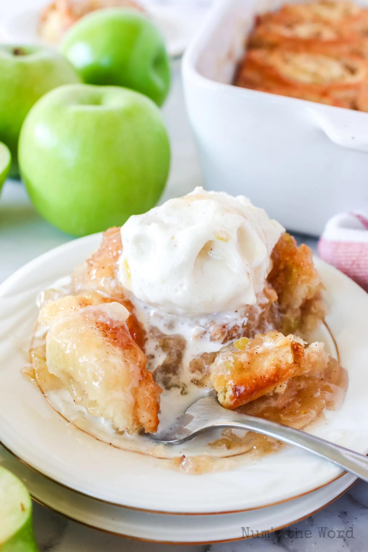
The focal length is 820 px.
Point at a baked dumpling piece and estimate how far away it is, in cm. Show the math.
Pixel: (100, 361)
Opposite edges: (58, 299), (149, 432)
Size in pixels = sqrt((149 - 58)^2 + (432 - 299)^2) = 161 px
True size: about 6.3 cm
Depth = focal length * true size / size in pixels = 820 * 6.3 / 161 = 32.1 cm
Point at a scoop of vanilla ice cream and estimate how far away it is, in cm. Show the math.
Pixel: (198, 253)
Opposite edges: (119, 267), (284, 231)
Size in pixels = sqrt((284 - 119)^2 + (267 - 231)^2) = 169 px
True size: about 7.1 cm
Depth = focal length * true size / size in pixels = 820 * 7.1 / 169 = 34.4 cm
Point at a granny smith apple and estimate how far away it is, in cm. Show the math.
Pixel: (93, 156)
Opposite edges: (27, 189), (162, 121)
Size in pixels = sqrt((162 - 27)^2 + (189 - 121)^2) = 151 px
True size: about 8.2 cm
Depth = focal length * true size / size in pixels = 820 * 8.2 / 151 = 44.5 cm
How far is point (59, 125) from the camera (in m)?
0.43
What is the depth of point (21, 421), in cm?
31.5
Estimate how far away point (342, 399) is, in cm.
33.3
